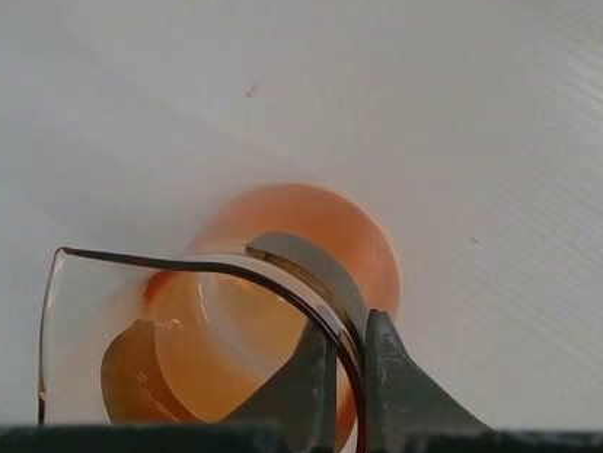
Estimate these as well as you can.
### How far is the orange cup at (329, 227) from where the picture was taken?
238 mm.

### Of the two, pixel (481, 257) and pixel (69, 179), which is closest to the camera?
Pixel (481, 257).

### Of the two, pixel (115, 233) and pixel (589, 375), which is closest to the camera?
Pixel (589, 375).

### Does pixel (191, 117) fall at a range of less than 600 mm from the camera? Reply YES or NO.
YES.

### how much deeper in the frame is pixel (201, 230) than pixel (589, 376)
34 mm.

